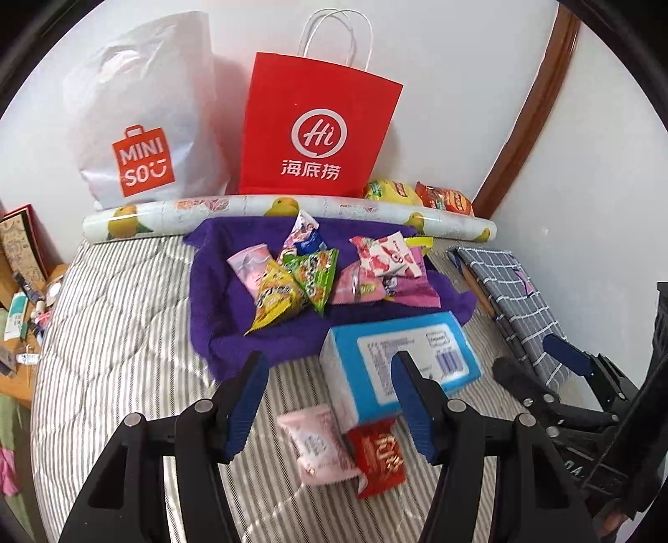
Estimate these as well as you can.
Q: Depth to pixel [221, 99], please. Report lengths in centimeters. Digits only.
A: 29.4
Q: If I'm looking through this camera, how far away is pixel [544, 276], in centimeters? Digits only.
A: 51.8
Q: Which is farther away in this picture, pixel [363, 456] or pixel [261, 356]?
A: pixel [363, 456]
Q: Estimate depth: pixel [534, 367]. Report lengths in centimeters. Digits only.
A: 29.8
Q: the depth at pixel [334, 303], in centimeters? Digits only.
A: 30.5
